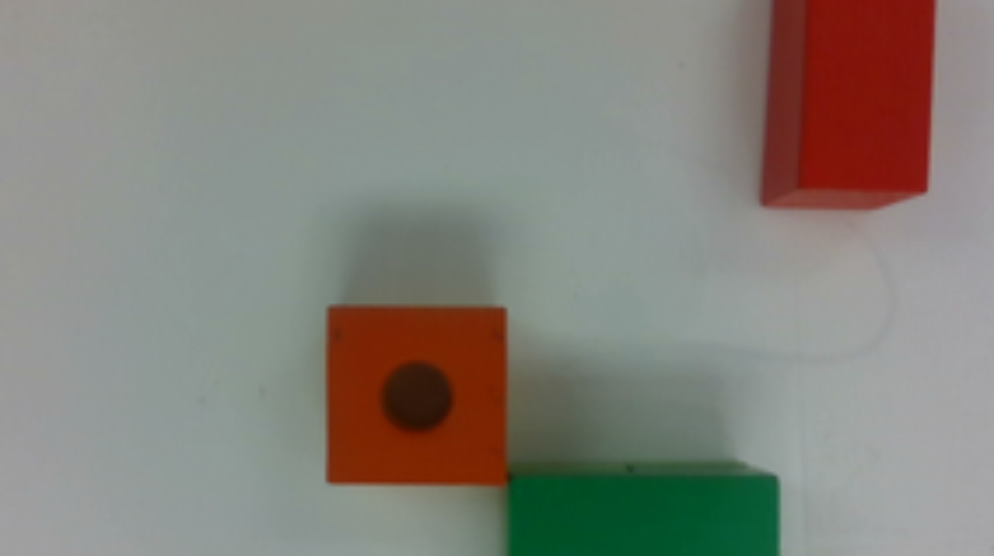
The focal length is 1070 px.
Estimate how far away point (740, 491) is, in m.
0.227
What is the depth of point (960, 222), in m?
0.260
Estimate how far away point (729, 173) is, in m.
0.260
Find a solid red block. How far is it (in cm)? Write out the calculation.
Pixel: (848, 141)
Opposite edges: (772, 73), (932, 81)
Size in the image = √((932 - 772)² + (81 - 73)²) = 160 px
Physical size ≈ 3.5 cm
Distance from the camera = focal length × physical size / size in the image = 1070 × 3.5 / 160 = 23.4 cm
